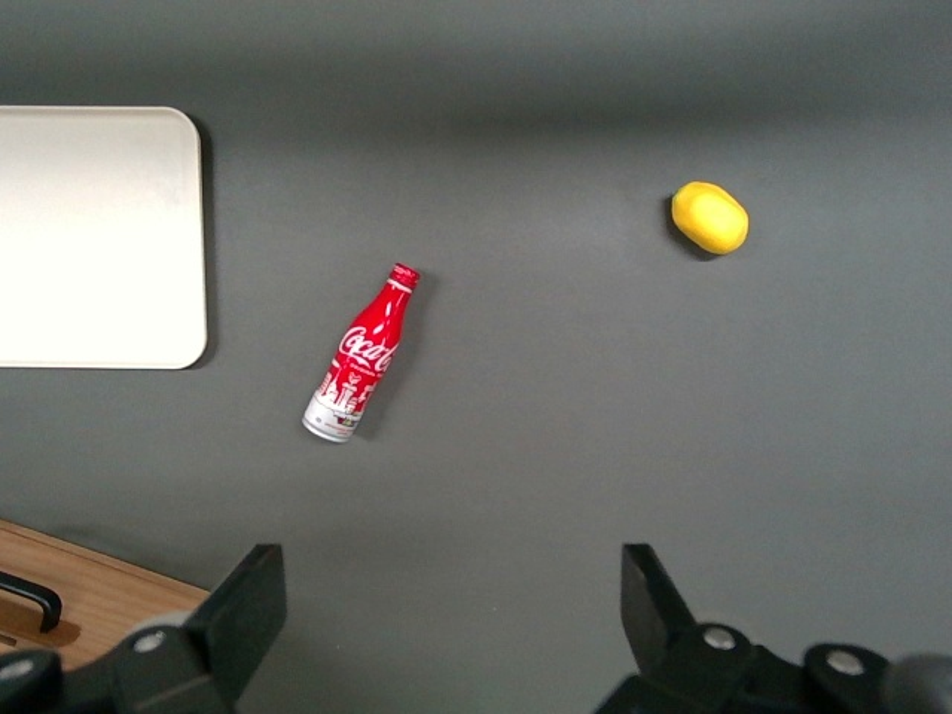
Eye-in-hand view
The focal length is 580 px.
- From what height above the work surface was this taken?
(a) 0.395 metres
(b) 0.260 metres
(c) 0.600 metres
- c
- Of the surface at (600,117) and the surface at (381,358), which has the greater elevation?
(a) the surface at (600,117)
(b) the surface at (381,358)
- b
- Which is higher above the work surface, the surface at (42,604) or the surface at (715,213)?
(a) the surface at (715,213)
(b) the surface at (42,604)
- b
